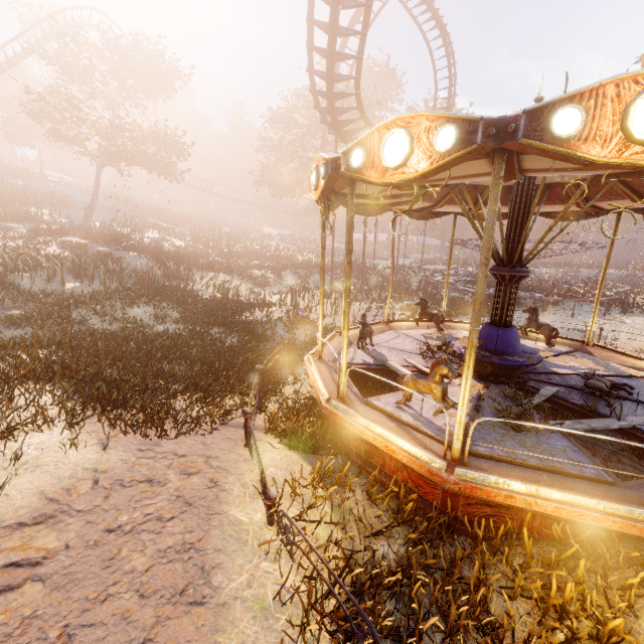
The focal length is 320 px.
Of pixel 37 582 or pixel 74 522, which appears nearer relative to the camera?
pixel 37 582

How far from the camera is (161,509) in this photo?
3781 mm

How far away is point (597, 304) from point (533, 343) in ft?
5.59

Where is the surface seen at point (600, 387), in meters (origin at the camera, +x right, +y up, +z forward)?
(4.78, -1.13, 5.54)

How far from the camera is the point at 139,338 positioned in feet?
30.1

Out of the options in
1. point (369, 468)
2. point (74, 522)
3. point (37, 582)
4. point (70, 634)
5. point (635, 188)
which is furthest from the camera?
point (635, 188)

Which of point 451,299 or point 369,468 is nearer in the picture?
point 369,468

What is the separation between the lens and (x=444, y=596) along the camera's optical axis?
3297 mm

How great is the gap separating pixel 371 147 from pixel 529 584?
5147 mm

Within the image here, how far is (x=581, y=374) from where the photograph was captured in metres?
6.26

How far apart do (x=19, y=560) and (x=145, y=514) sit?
1046 mm

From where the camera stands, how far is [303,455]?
5.61 m

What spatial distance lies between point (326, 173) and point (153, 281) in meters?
15.0

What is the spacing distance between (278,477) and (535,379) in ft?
17.7

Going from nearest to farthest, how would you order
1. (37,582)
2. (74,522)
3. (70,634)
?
(70,634)
(37,582)
(74,522)

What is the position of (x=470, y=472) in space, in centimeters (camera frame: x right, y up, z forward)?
(165, -167, 358)

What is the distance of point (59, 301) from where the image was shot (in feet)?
37.1

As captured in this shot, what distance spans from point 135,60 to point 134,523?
32.9 metres

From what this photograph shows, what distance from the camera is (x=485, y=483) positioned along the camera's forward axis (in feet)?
11.5

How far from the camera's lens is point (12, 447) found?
4.30 m

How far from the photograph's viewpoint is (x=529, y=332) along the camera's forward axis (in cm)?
962

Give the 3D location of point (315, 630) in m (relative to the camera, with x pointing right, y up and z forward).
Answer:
(-0.06, -2.75, 2.87)

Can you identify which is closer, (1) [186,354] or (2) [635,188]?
(2) [635,188]
